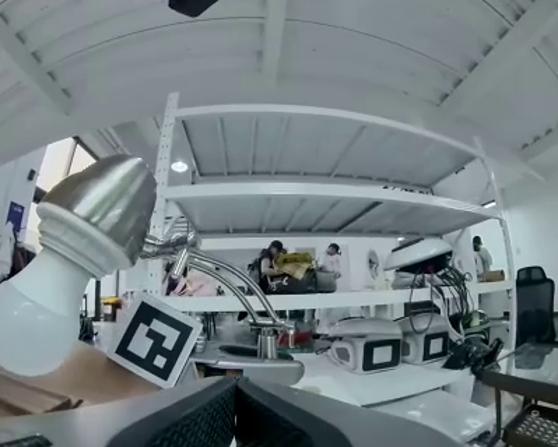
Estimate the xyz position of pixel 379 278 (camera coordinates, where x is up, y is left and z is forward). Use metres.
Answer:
(-0.928, -1.849, 3.649)

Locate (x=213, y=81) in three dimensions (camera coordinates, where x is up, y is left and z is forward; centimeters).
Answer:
(121.2, 49.2, 161.1)

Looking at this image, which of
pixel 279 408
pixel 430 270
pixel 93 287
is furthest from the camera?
pixel 93 287

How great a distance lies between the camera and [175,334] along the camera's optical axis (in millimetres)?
139

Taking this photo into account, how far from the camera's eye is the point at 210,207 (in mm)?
909

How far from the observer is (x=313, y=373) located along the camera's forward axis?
82.7 cm

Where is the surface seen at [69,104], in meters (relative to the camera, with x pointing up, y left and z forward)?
(1.288, 1.868, 1.339)

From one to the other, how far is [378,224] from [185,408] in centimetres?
137.0

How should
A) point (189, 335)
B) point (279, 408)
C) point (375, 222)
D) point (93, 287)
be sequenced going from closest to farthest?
point (279, 408), point (189, 335), point (375, 222), point (93, 287)

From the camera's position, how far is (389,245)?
3687 millimetres

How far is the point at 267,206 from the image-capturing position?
95.8 cm

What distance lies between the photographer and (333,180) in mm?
1556

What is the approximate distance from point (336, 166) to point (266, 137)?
1.763ft

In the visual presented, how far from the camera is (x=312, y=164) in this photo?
54.21 inches

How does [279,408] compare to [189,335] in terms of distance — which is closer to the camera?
[279,408]

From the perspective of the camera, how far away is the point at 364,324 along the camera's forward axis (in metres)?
0.894

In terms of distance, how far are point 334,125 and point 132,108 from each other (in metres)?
1.675

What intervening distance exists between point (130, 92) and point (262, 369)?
7.341 feet

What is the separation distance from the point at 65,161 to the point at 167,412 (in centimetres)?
563.6

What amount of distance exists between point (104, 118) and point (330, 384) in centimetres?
245.2

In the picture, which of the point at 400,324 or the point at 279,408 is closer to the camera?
the point at 279,408

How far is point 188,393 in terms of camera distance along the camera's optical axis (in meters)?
0.067

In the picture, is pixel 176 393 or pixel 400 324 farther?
pixel 400 324
